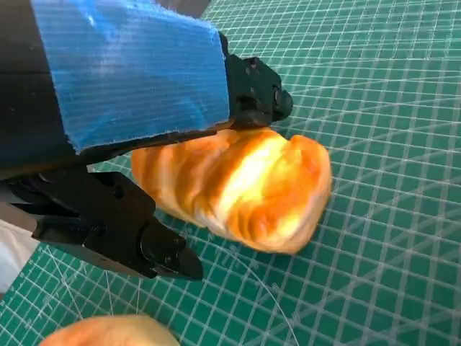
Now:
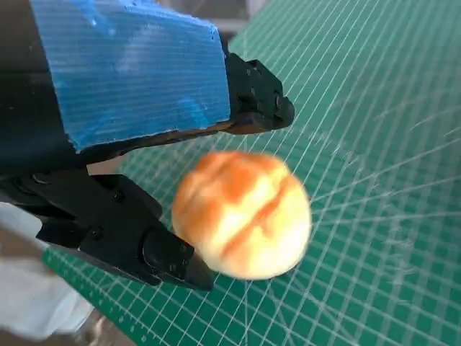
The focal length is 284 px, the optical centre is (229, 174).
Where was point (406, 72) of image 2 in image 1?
[342, 137]
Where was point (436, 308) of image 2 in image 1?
out of view
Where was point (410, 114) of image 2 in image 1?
[346, 212]
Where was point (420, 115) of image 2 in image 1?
[359, 213]
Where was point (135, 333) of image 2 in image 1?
out of view
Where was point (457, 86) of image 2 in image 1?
[408, 159]
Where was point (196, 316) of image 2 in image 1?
out of view
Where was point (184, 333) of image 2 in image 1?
out of view
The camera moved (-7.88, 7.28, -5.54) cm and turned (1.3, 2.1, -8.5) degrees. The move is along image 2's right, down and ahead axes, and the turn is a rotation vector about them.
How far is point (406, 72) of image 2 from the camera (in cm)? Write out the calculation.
Match in image 1: (342, 137)
Lens distortion: small
Corrected for the turn = (342, 137) rotated by (-1.3, -2.1, 8.5) degrees = (334, 160)
Shift in y = 160 - 72 = 88 px
Pixels from centre = 160 - 174 = -14 px
Depth = (focal length * move down - pixels from centre * move ahead) / shift = (284 * 7.28 - (-14) * (-5.54)) / 88 = (2067.52 - 77.56) / 88 = 1989.96 / 88 = 22.6 cm
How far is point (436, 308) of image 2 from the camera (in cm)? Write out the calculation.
Match in image 1: out of view, so can't triangulate
Depth ~ 13.3 cm
